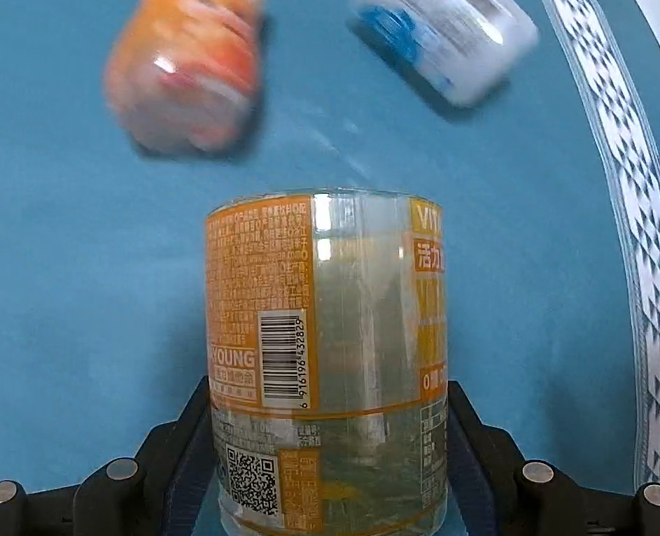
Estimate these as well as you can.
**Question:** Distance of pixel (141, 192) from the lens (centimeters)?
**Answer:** 17.4

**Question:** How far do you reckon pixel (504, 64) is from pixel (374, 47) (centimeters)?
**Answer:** 7.2

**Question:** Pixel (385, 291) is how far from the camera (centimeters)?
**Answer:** 7.4

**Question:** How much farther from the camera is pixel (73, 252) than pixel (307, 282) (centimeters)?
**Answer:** 9.4

